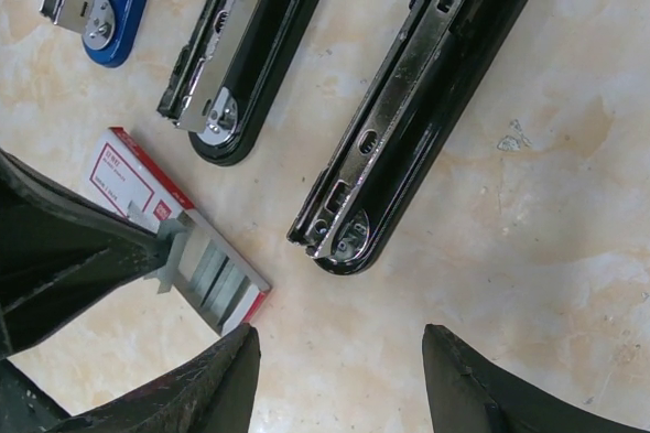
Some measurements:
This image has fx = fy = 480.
Operator: Please find the distance between the blue stapler and the gripper's fingertips.
Robot: Around 226 mm to the blue stapler.
